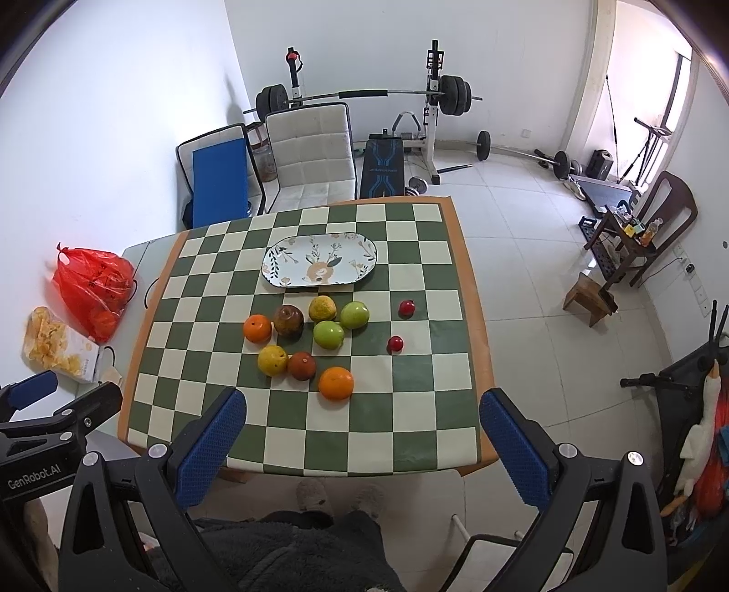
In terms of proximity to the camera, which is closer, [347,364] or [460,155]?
[347,364]

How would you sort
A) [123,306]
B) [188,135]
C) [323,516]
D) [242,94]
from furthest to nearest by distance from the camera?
[242,94], [188,135], [323,516], [123,306]

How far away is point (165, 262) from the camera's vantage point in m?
0.729

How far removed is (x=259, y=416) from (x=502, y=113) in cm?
278.0

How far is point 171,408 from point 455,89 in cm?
217.0

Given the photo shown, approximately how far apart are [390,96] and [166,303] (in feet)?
7.125

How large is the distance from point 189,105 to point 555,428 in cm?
256.1

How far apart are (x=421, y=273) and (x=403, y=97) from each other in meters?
1.990

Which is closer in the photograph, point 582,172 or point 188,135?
point 188,135

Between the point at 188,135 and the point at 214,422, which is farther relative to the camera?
the point at 188,135

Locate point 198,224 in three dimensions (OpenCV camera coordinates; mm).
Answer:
(-787, -407, 1146)

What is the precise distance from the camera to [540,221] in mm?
1710

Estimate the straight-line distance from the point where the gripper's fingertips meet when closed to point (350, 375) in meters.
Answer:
0.375

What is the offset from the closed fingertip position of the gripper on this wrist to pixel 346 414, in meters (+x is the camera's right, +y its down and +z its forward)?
(-0.029, 0.156, 0.362)

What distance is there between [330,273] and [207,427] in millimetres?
573

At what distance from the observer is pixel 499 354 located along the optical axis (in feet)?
4.109

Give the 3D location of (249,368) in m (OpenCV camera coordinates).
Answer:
(-0.235, 0.123, 0.546)

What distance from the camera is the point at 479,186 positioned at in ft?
6.284

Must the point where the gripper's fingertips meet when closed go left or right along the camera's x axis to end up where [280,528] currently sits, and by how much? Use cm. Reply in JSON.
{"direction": "left", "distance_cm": 12.1}

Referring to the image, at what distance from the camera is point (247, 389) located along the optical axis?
1.717 ft

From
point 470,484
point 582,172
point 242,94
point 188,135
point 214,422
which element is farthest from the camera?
point 582,172

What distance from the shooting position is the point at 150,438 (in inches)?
18.24

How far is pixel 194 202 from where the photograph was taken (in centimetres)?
112.1

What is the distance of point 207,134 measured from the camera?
1.037 m

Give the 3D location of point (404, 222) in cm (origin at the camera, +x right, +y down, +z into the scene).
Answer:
(11.3, -23.1, 72.2)

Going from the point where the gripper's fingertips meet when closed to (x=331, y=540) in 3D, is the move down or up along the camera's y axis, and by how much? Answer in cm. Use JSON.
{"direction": "down", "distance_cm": 30.4}

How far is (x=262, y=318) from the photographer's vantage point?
55.8 cm
